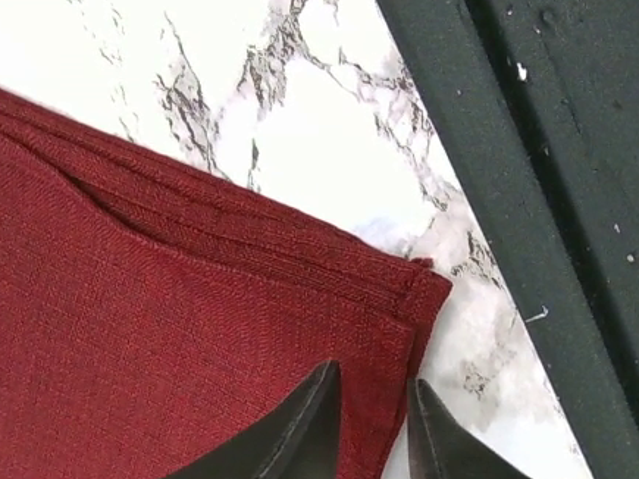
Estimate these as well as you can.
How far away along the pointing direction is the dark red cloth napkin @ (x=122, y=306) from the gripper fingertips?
Roughly 1.3 inches.

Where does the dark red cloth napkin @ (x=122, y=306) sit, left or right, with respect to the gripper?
Left.

